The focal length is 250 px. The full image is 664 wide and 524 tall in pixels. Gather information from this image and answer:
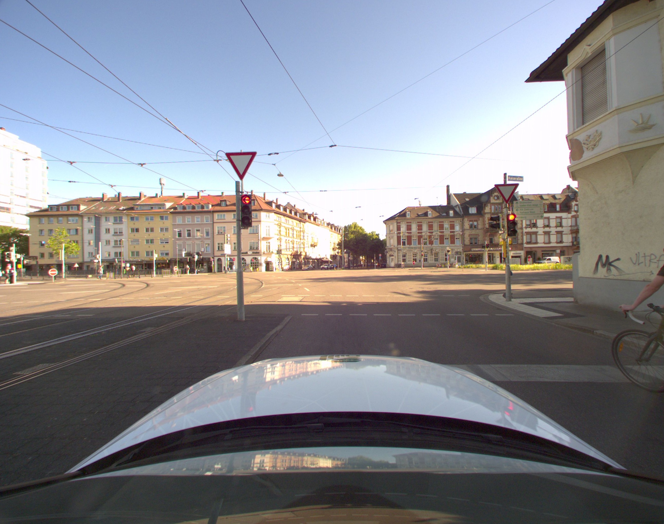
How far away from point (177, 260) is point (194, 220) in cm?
986

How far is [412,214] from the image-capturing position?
58.9 m

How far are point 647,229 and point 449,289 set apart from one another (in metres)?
7.35

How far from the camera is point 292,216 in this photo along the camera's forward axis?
67.8 m

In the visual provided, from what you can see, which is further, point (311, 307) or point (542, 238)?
point (542, 238)

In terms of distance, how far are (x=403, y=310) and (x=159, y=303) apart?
8.85 m

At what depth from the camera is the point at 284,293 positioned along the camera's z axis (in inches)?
446

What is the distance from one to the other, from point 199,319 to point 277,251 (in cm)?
5390

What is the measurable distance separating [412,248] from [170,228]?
56.8 metres

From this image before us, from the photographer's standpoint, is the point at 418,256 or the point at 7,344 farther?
the point at 418,256

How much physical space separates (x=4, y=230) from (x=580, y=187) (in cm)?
11182

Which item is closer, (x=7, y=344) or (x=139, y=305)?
(x=7, y=344)

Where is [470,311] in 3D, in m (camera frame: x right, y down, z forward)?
(4.01, 1.50, 7.41)

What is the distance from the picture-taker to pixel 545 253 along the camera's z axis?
5694 cm

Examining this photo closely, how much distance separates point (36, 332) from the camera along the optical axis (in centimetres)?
537

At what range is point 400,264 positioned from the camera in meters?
57.3

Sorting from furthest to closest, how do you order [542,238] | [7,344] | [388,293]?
1. [542,238]
2. [388,293]
3. [7,344]

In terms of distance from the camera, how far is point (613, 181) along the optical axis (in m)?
6.49

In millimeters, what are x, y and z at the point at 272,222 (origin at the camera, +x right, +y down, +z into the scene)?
(-15352, -8996, 59340)

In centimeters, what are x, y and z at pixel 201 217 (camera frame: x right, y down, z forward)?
(-3166, -1005, 5841)

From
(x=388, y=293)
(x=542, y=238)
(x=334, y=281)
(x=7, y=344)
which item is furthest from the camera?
(x=542, y=238)

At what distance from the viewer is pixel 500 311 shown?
7415 mm

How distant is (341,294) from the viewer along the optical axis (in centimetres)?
1093
